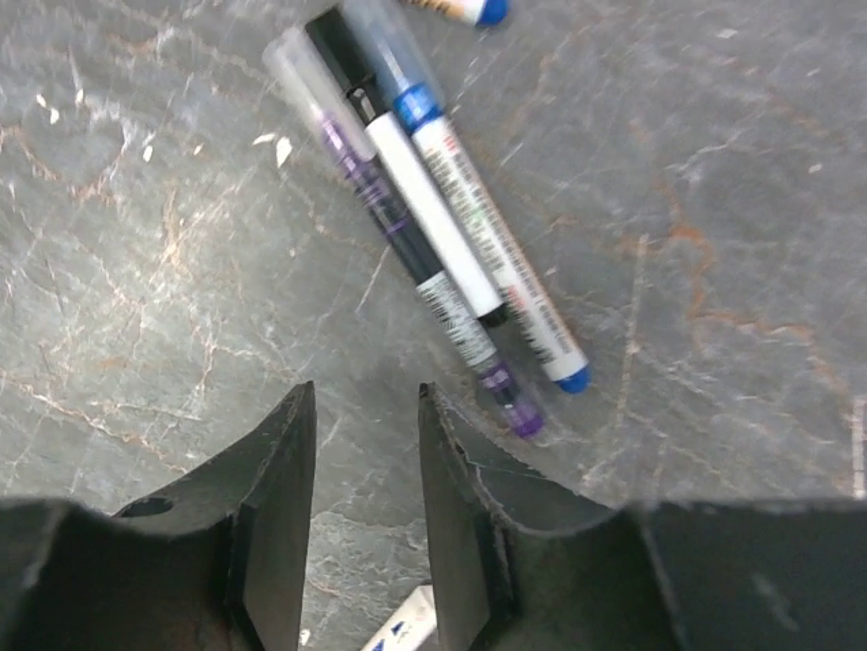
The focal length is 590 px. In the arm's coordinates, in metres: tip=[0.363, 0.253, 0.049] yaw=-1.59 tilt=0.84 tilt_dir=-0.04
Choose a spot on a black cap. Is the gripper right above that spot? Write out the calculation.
Black cap: at (327, 30)
Spot straight below the gripper: (366, 375)
Offset right in the image ≈ -0.011 m
Offset up in the image ≈ 0.103 m
Image right, in the arm's axes = (cos(yaw), sin(yaw)) = (cos(-1.59), sin(-1.59)) = (-0.019, -1.000)
Image up, in the arm's axes = (-sin(yaw), cos(yaw)) = (1.000, -0.019)
Move = offset right × image right + offset up × image up = -0.011 × (-0.019, -1.000) + 0.103 × (1.000, -0.019) = (0.103, 0.009) m
New position = tip + move = (0.363, 0.253) + (0.103, 0.009) = (0.466, 0.262) m
Length of the move = √(0.103² + 0.009²) = 0.103 m
Lined up (within 0.02 m)? 0.103 ≥ 0.02, so no
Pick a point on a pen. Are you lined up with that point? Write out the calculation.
Pen: at (294, 64)
Spot straight below the gripper: (366, 375)
Offset right in the image ≈ -0.022 m
Offset up in the image ≈ 0.095 m
Image right, in the arm's axes = (cos(yaw), sin(yaw)) = (cos(-1.59), sin(-1.59)) = (-0.019, -1.000)
Image up, in the arm's axes = (-sin(yaw), cos(yaw)) = (1.000, -0.019)
Move = offset right × image right + offset up × image up = -0.022 × (-0.019, -1.000) + 0.095 × (1.000, -0.019) = (0.095, 0.020) m
New position = tip + move = (0.363, 0.253) + (0.095, 0.020) = (0.458, 0.273) m
Length of the move = √(0.095² + 0.020²) = 0.097 m
Lined up (within 0.02 m)? 0.097 ≥ 0.02, so no
